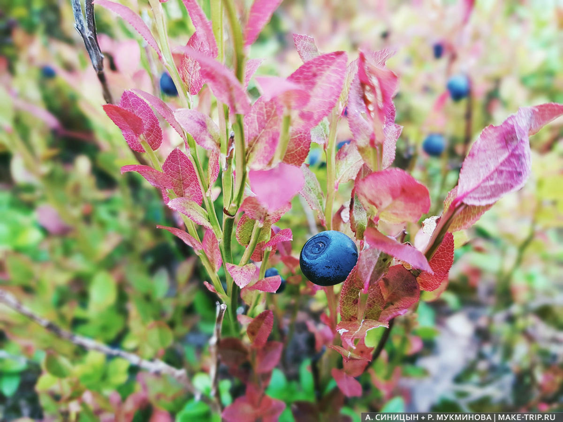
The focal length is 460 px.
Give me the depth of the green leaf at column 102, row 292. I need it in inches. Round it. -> roughly 5 inches
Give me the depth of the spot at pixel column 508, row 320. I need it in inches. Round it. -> roughly 6 inches
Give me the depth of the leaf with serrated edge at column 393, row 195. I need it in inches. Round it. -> roughly 2 inches
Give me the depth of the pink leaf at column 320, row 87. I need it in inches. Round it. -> roughly 2 inches
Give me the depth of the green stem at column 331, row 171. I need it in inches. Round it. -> roughly 3 inches
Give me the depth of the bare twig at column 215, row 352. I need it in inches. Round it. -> roughly 3 inches
